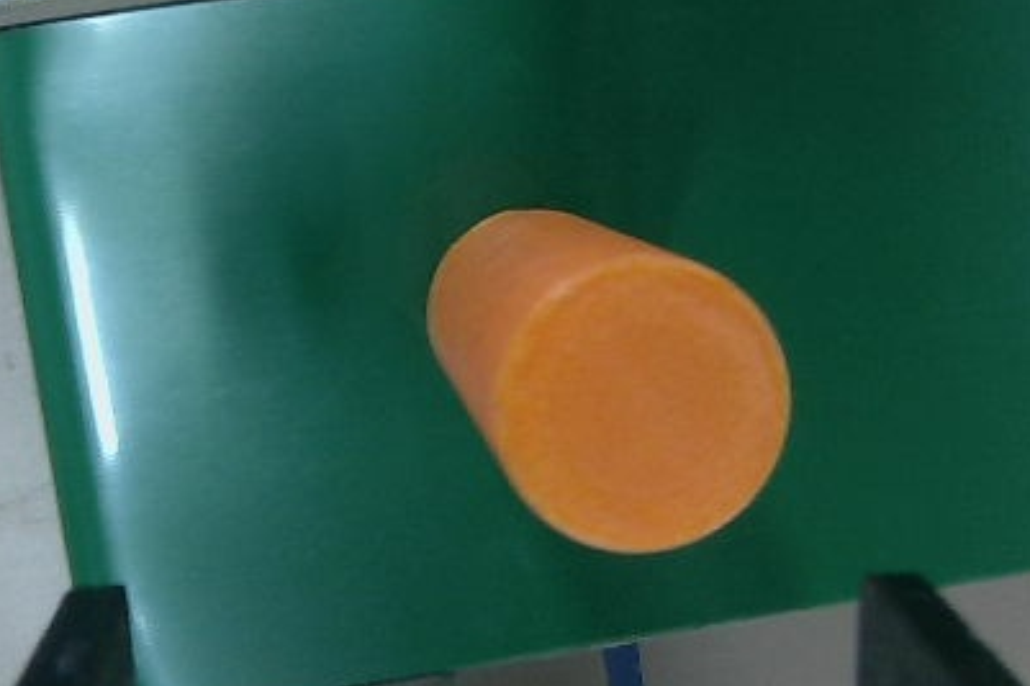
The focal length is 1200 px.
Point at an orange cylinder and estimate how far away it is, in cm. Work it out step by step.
Position in the image: (607, 384)
Edge pixels: (486, 443), (742, 292)
Span in pixels = √((742 − 486)² + (443 − 292)²) = 297 px
Actual span ≈ 4.2 cm
Depth = focal length × actual span / span in pixels = 1200 × 4.2 / 297 = 17.0 cm
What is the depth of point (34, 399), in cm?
31.3
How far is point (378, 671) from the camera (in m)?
0.24
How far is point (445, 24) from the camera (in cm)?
22.3
